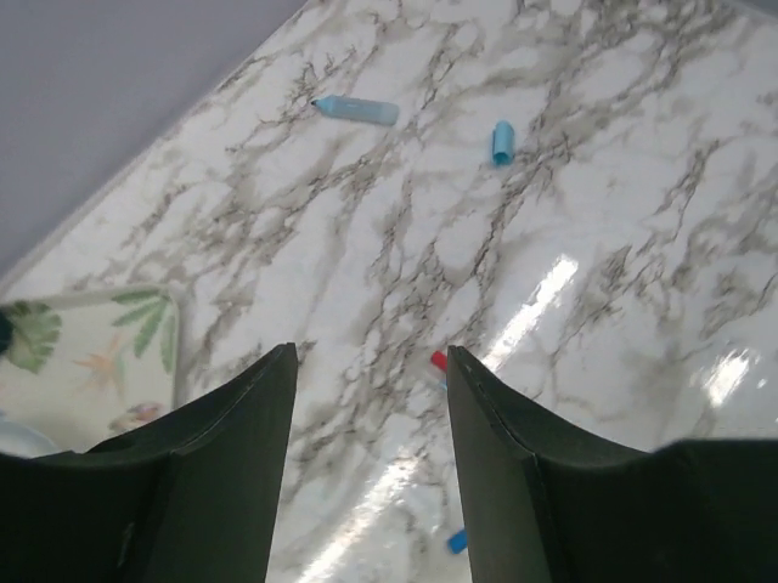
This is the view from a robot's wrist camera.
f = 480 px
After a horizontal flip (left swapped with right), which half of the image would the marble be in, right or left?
left
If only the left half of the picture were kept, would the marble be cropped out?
yes
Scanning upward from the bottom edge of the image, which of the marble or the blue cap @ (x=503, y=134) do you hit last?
the blue cap
